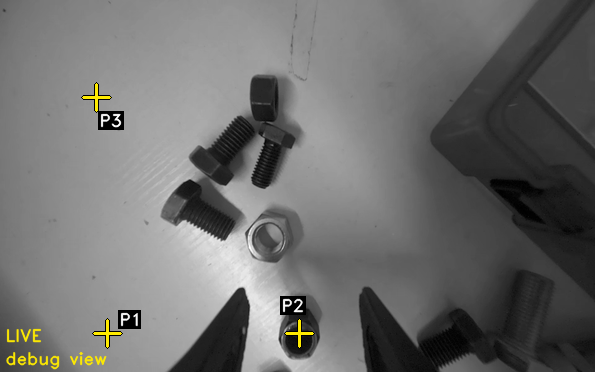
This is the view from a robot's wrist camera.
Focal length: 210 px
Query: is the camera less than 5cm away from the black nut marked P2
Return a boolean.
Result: False
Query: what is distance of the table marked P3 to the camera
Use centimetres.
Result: Roughly 12.2cm.
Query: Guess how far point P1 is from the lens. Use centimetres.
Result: Roughly 12.4cm.
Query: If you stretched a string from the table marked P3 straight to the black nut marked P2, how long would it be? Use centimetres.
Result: Roughly 17.5cm.
